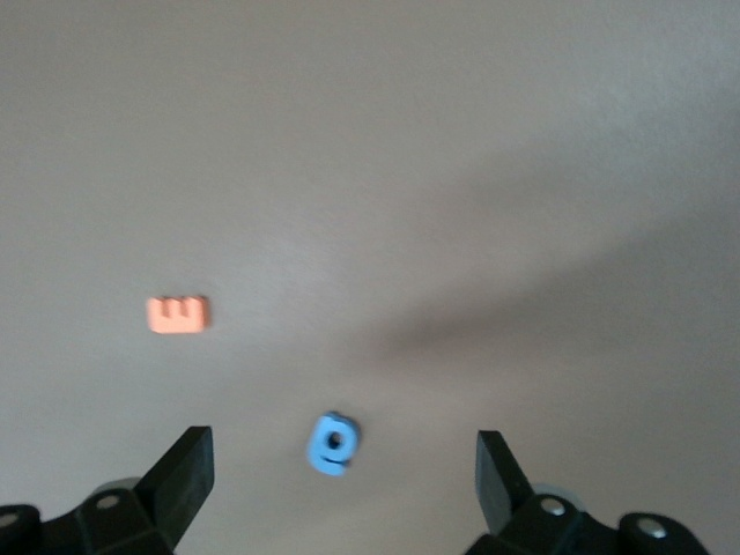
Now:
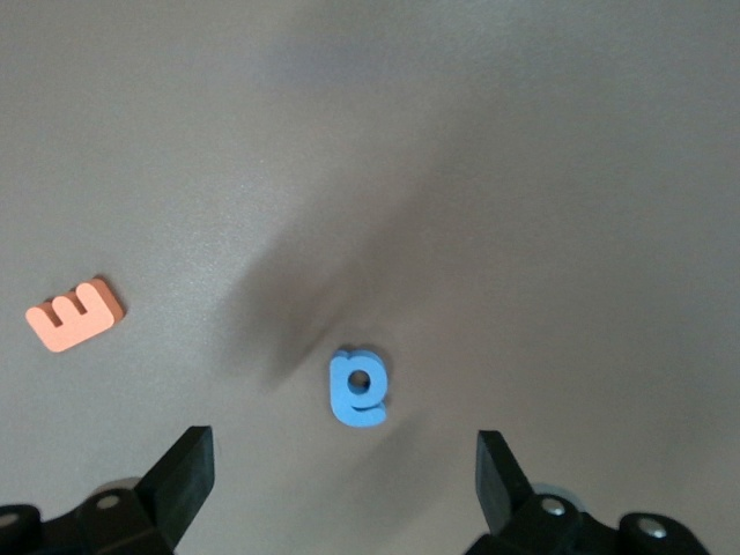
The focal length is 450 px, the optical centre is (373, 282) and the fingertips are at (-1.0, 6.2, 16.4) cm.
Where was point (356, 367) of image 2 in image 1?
[336, 429]
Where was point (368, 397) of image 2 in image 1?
[335, 453]
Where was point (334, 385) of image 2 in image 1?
[316, 435]
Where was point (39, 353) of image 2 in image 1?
[143, 327]
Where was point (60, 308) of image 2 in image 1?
[170, 305]
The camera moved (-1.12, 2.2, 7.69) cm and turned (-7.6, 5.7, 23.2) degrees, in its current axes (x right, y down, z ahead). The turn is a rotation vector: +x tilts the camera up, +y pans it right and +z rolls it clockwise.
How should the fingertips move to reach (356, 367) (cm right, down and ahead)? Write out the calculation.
In image 1: (336, 429)
Lens distortion: small
With the camera's turn undone = (336, 429) rotated by (7.6, -5.7, -23.2) degrees = (342, 379)
Parallax in x = 342 - 356 = -14 px
Pixels from centre = 342 - 373 = -31 px
Depth = (focal length * move right - pixels from centre * move ahead) / parallax = (450 * (-1.12) - (-31) * 7.69) / (-14) = (-504 - (-238.39)) / (-14) = -265.61 / (-14) = 19.0 cm
Right of the camera = (x - centre x) * depth / focal length = (356 - 373) * 19.0 / 450 = -0.7 cm
Down from the camera = (y - centre y) * depth / focal length = (367 - 282) * 19.0 / 450 = 3.6 cm
From the fingertips = (right, down, depth) - fingertips = (-0.7, 3.6, 19.0) - (-1.0, 6.2, 16.4) = (0.3, -2.6, 2.6) cm
Between the fingers? no
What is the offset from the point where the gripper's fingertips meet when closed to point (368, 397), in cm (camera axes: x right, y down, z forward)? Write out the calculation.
In image 1: (335, 453)
Lens distortion: small
With the camera's turn undone = (335, 453) rotated by (7.6, -5.7, -23.2) degrees = (350, 400)
Parallax in x = 350 - 368 = -18 px
Pixels from centre = 350 - 373 = -23 px
Depth = (focal length * move right - pixels from centre * move ahead) / parallax = (450 * (-1.12) - (-23) * 7.69) / (-18) = (-504 - (-176.87)) / (-18) = -327.13 / (-18) = 18.2 cm
Right of the camera = (x - centre x) * depth / focal length = (368 - 373) * 18.2 / 450 = -0.2 cm
Down from the camera = (y - centre y) * depth / focal length = (397 - 282) * 18.2 / 450 = 4.7 cm
From the fingertips = (right, down, depth) - fingertips = (-0.2, 4.7, 18.2) - (-1.0, 6.2, 16.4) = (0.8, -1.5, 1.8) cm
Between the fingers? no
